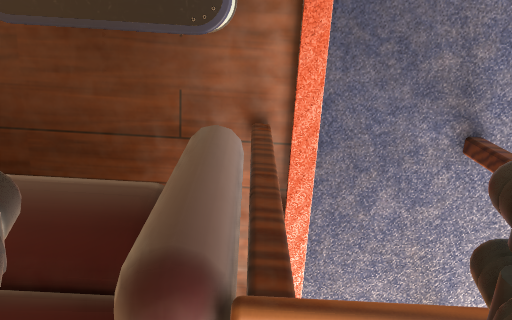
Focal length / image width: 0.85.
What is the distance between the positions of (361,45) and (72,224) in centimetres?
76.5

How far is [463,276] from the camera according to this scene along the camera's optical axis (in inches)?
49.98

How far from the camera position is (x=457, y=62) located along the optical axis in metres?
1.080

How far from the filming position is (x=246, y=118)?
1145 mm

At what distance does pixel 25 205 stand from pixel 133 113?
1.453 ft

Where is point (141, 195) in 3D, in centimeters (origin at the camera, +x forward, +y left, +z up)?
(79.5, 20.9, -6.5)

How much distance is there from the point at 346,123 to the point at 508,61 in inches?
16.61

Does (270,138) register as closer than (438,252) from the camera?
Yes

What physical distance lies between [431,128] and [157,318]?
947mm

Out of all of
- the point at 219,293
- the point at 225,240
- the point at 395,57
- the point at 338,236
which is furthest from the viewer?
the point at 338,236

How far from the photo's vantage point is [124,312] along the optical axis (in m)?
0.404

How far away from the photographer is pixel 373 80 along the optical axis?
1094mm

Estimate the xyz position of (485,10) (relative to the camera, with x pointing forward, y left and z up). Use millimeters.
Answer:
(1043, -549, 358)

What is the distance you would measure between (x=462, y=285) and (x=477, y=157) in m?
0.430

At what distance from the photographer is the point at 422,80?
3.589ft

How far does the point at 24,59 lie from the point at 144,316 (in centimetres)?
93.9

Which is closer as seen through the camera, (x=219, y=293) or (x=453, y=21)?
(x=219, y=293)

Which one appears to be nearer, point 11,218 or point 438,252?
point 11,218

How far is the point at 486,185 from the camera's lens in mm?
1182

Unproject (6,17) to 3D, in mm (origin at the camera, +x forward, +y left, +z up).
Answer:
(820, 469, 268)

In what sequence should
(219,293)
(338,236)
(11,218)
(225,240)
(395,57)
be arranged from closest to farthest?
(11,218) < (219,293) < (225,240) < (395,57) < (338,236)

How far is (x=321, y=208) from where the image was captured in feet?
3.942

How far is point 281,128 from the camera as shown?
1154mm
